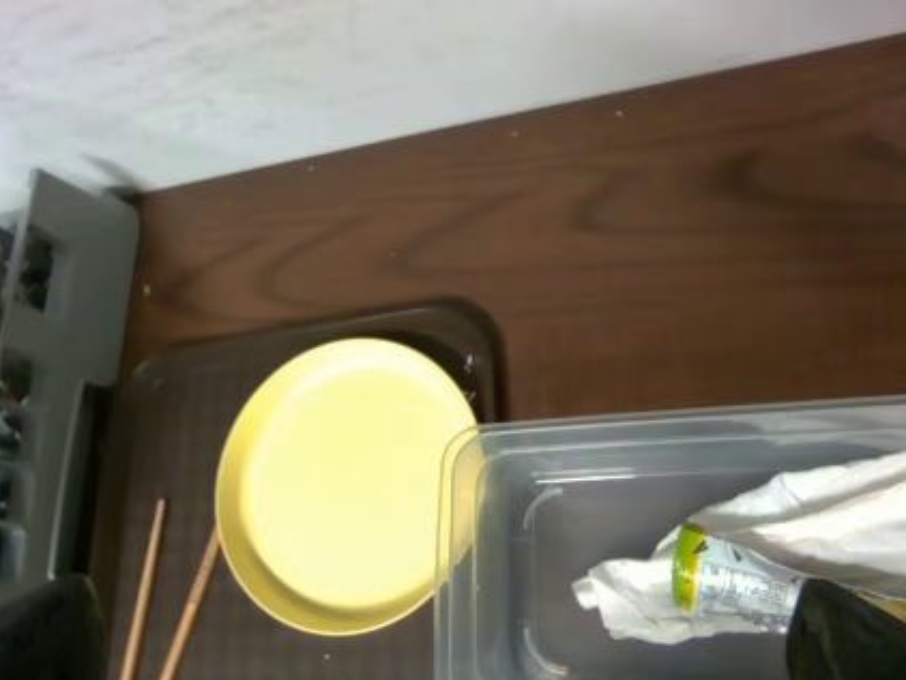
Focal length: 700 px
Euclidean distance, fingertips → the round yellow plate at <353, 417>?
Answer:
Around 0.37 metres, I'd say.
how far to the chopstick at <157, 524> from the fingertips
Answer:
Around 0.45 metres to the chopstick at <157, 524>.
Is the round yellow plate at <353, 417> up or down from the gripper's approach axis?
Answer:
It's down.
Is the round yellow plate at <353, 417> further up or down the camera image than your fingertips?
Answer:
The round yellow plate at <353, 417> is further up in the camera image.
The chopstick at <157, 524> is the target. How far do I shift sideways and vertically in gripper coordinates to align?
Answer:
Go 0.20 metres to the left and 0.22 metres down.
